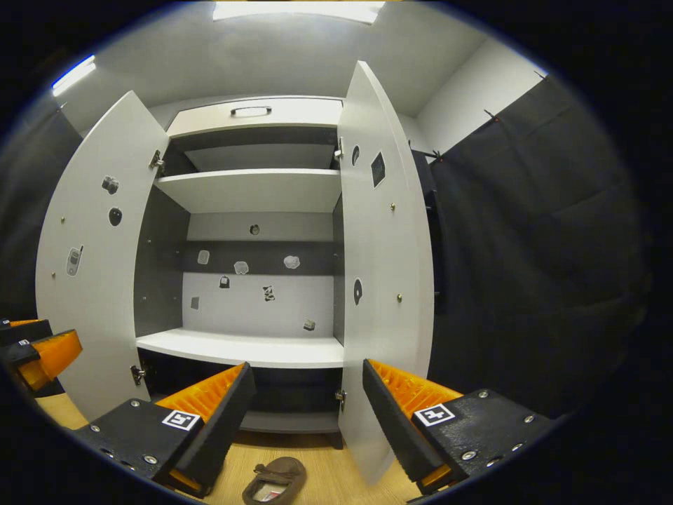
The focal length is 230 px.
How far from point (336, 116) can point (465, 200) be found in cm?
75.8

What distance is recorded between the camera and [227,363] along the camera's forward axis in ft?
1.107

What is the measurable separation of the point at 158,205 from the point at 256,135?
1.128ft

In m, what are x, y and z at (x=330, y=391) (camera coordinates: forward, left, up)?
(0.527, 0.001, -0.452)

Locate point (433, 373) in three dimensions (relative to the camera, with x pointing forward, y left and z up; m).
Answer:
(0.860, -0.496, -0.647)

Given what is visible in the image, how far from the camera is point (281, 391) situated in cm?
51.3

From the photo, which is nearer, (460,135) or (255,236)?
(255,236)

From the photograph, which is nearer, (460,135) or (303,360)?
(303,360)

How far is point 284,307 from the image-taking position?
2.210 ft

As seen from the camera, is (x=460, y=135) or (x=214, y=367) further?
(x=460, y=135)

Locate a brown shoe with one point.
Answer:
[274,480]

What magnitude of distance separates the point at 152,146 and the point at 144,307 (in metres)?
0.458

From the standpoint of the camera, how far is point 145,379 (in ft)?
0.970

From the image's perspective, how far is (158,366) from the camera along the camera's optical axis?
0.372m

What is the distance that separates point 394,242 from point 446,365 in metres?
1.012

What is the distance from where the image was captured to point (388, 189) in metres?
0.231

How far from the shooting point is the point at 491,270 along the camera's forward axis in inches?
30.53

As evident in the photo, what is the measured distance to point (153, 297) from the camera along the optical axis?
0.428m
